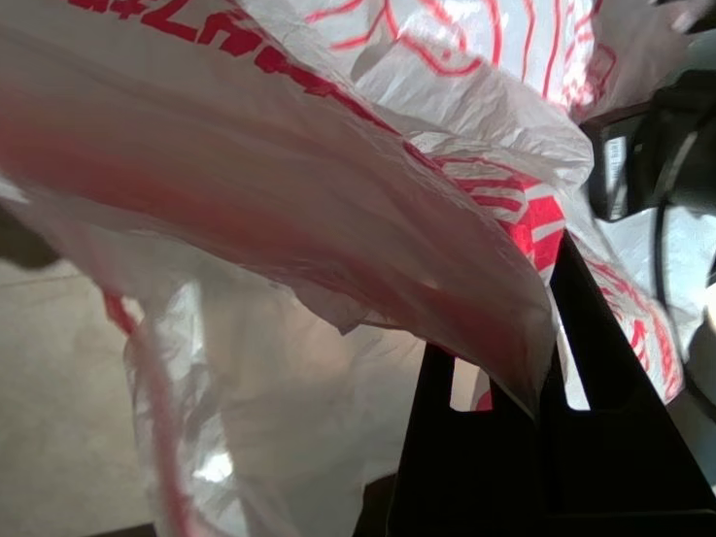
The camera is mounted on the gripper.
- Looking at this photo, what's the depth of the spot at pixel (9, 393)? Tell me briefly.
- Approximately 0.632 metres.
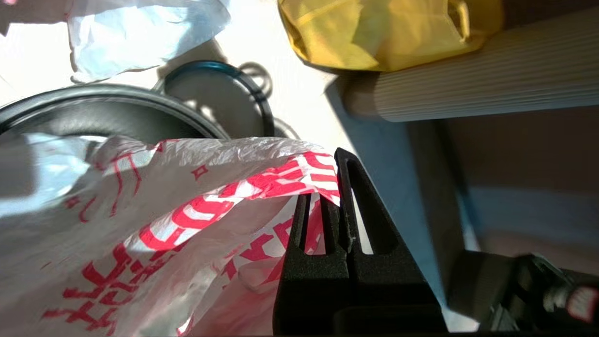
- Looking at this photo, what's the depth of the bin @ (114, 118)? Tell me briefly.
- Approximately 0.322 metres.
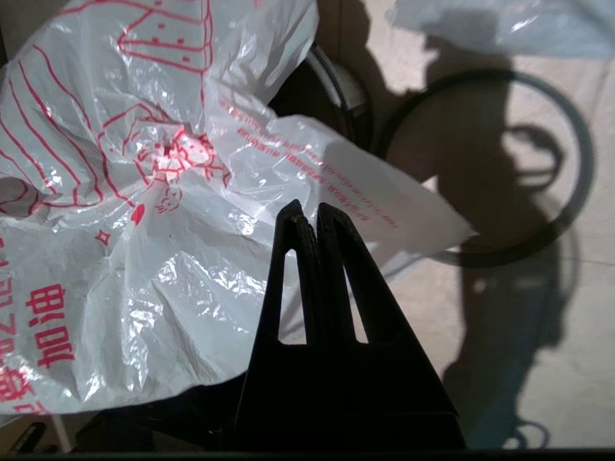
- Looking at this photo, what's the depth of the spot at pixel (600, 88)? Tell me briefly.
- Approximately 0.476 metres.
